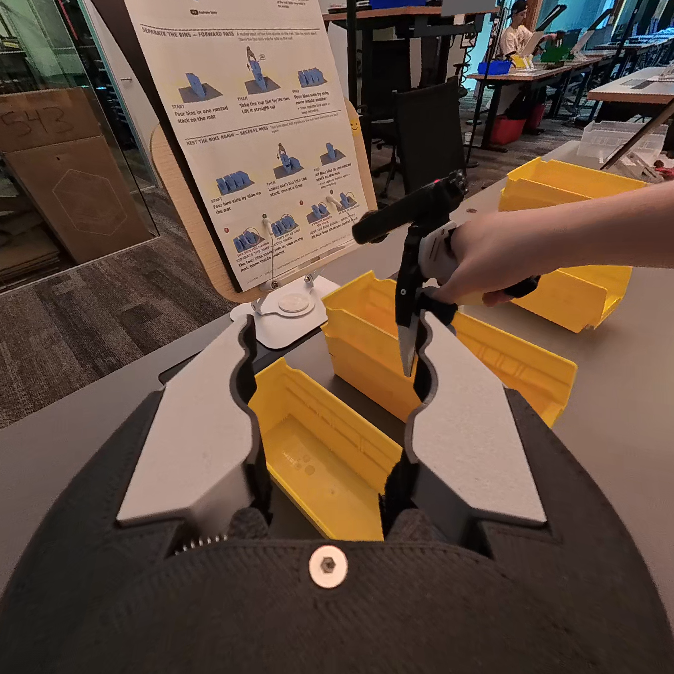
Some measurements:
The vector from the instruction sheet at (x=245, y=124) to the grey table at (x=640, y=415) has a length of 0.67 m.
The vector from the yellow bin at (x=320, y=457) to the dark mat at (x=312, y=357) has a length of 0.19 m.
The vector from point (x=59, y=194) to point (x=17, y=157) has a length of 0.24 m.
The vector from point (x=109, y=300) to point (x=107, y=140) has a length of 1.11 m.
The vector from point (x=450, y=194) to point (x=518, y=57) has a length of 4.99 m.
